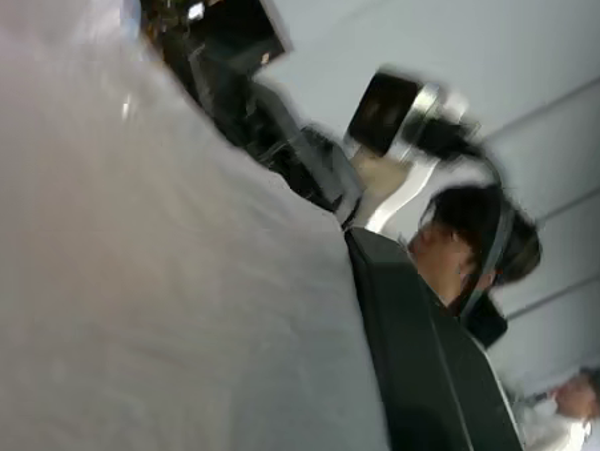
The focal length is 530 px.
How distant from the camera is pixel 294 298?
0.235 feet

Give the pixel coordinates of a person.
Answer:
(480,249)

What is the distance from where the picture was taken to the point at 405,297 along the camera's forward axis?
68 mm

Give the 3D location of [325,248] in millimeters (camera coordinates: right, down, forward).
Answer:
(4, 3, 77)

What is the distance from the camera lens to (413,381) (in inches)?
2.39

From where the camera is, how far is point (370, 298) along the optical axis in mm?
68

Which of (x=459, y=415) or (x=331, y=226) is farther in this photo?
(x=331, y=226)

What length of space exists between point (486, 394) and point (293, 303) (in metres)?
0.026

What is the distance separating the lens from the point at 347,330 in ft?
0.221

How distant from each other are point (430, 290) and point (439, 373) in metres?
0.015

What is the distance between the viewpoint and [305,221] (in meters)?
0.081

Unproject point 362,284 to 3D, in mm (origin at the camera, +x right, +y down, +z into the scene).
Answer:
(8, 8, 70)

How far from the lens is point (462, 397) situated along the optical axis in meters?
0.062

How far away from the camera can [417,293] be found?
6.9cm
